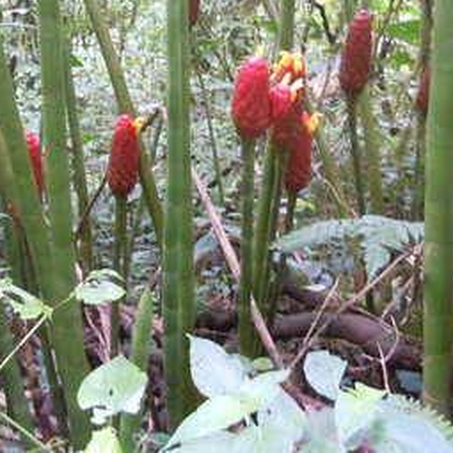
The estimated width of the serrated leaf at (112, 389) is 4.7 cm.
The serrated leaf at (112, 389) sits 85.1 cm from the camera.
